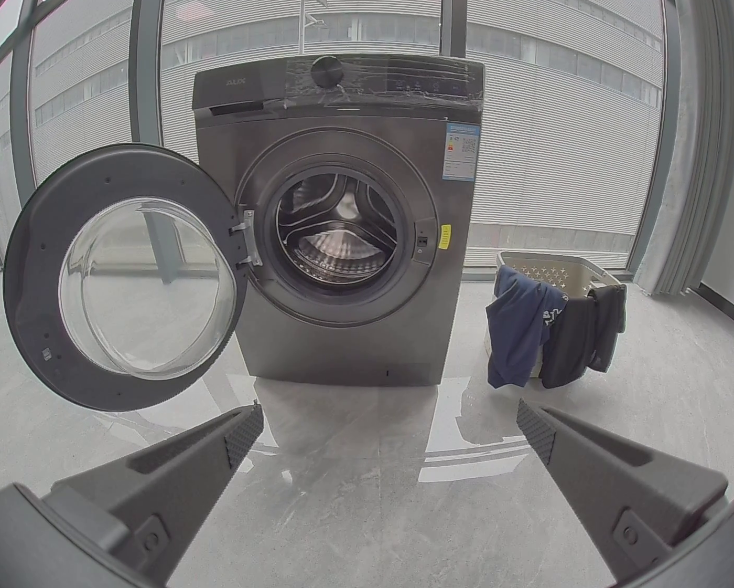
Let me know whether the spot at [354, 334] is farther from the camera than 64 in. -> no
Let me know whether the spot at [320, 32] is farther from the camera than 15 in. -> yes
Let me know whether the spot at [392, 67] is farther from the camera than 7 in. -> yes
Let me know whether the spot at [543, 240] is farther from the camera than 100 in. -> no
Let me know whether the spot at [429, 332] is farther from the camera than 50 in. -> no
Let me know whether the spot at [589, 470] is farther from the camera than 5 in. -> no
